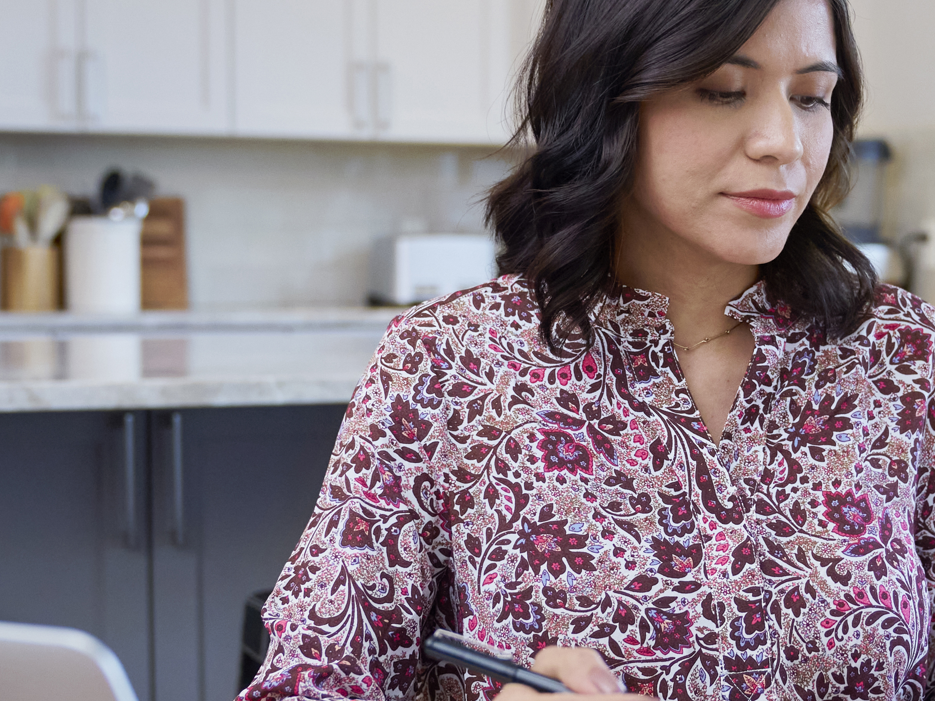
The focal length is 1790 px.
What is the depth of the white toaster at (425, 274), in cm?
460.9
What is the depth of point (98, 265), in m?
4.383
